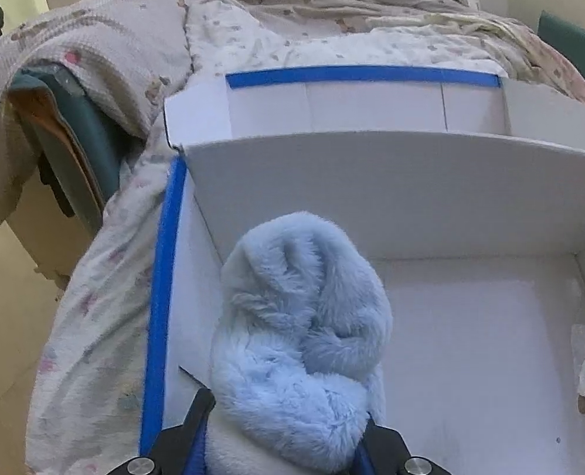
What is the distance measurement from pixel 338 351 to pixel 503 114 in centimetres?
43.1

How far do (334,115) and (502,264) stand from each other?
23.6cm

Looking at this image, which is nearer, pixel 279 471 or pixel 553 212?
pixel 279 471

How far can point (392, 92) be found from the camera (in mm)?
389

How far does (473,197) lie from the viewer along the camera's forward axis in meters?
0.219

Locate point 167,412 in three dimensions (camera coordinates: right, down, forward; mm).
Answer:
(-48, 66, 120)

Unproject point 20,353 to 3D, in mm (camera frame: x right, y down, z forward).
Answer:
(-824, 310, 821)

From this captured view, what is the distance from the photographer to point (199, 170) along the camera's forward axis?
196mm

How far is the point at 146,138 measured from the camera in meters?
0.492

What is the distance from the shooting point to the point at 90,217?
48.6cm

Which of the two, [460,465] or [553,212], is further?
[553,212]

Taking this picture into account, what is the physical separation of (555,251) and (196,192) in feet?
0.997

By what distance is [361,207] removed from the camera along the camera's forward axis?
0.750ft

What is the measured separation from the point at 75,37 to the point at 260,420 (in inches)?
19.90

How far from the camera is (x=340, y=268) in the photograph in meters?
0.107

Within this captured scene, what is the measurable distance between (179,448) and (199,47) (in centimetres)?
83.4

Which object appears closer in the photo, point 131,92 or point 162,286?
point 162,286

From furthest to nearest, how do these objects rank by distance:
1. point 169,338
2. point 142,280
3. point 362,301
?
point 142,280 > point 169,338 > point 362,301

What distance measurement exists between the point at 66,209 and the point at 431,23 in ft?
3.566

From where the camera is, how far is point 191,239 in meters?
0.192

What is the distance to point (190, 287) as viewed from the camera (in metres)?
0.178

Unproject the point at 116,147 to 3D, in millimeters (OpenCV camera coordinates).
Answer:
(-256, -143, 481)

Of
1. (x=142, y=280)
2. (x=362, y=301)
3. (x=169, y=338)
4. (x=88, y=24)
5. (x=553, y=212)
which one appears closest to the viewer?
(x=362, y=301)
